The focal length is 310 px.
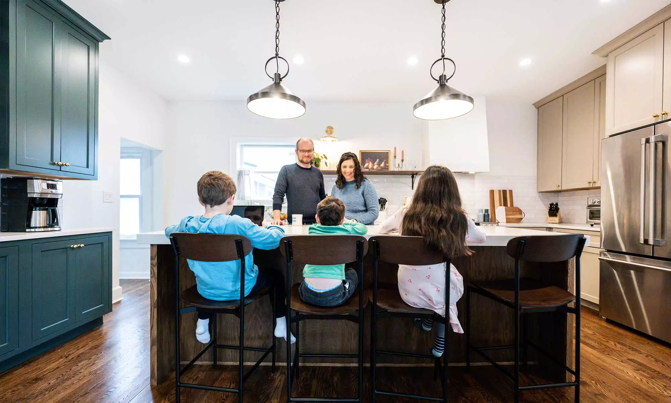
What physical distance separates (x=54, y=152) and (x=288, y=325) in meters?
2.34

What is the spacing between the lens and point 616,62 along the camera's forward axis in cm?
285

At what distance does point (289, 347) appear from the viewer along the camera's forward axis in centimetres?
137

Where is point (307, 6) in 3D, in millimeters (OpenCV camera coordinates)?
(-215, -1477, 2363)

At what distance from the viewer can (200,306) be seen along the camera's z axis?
1428 mm

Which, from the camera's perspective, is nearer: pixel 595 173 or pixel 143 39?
pixel 143 39

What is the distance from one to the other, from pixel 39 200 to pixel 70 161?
0.37m

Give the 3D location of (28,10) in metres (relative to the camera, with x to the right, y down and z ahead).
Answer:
(-2.11, -1.31, 2.13)

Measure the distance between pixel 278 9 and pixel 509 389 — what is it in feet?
9.62

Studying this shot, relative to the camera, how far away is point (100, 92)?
10.8 ft

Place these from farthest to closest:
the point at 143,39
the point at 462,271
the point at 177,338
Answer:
the point at 143,39 → the point at 462,271 → the point at 177,338

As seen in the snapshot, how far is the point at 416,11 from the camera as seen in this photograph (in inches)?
95.3

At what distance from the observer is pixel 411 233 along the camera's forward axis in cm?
146

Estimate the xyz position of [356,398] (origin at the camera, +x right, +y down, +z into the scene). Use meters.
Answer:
(0.11, 1.00, 1.57)

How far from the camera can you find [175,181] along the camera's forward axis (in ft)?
14.8

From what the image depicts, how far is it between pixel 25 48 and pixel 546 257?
3406 millimetres

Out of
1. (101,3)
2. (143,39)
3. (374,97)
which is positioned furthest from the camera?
(374,97)

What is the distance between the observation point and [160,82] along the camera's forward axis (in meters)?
3.86

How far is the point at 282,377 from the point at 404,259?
1.08m

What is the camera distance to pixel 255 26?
104 inches

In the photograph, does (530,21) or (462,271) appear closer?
(462,271)

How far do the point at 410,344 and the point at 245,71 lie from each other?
3.23 meters
